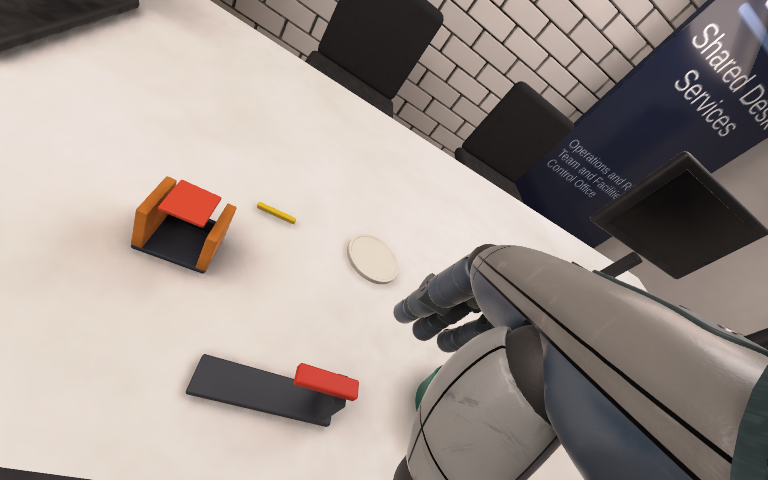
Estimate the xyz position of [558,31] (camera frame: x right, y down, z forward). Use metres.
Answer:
(1.100, -1.314, 2.095)

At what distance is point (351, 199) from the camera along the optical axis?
74.1cm

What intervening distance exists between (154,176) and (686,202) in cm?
136.9

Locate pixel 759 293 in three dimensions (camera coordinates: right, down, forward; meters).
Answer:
(2.557, 0.364, 2.263)

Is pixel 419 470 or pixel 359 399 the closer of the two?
pixel 419 470

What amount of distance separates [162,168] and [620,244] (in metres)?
3.800

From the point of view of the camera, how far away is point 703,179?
96.3 centimetres

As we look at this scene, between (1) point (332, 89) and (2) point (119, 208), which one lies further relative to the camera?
(1) point (332, 89)

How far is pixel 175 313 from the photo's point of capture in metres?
0.399

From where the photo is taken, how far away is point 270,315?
465 millimetres

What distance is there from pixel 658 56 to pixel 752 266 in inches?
65.42

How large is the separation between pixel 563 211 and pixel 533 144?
3.171 ft

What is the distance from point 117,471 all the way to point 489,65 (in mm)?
2572

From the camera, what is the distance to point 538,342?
7.4cm

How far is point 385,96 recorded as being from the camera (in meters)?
1.872

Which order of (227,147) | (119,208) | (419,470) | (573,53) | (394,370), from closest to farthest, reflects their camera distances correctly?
1. (419,470)
2. (119,208)
3. (394,370)
4. (227,147)
5. (573,53)

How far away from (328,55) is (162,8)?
1.057m

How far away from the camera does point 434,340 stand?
0.614 meters

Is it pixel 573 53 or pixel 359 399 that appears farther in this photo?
pixel 573 53

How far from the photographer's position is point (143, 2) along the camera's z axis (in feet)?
2.499

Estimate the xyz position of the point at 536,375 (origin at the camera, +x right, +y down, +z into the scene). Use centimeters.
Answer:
(3.3, 2.9, 7.1)

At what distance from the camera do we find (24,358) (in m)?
0.306

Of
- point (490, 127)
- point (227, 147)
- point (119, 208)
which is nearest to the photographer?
point (119, 208)
